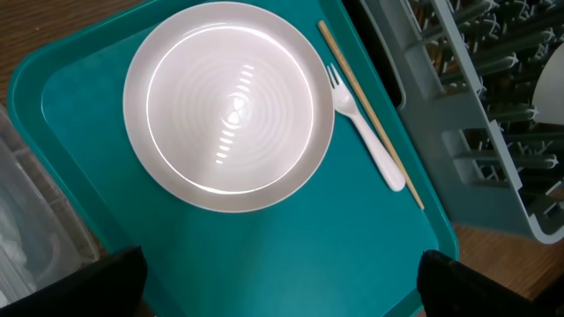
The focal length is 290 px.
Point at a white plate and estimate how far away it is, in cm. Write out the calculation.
Pixel: (227, 100)
Opposite edges: (124, 107), (332, 107)
Size in pixels = 332 - 124 = 208 px
Physical size ≈ 18.4 cm
Distance from the camera = focal length · physical size / size in pixels = 290 · 18.4 / 208 = 25.7 cm
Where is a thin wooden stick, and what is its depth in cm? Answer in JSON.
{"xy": [322, 25], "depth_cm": 28.9}
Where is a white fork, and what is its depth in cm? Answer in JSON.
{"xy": [345, 106], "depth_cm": 29.8}
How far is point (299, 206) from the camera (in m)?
0.29
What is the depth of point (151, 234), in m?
0.26
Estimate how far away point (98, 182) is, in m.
0.24
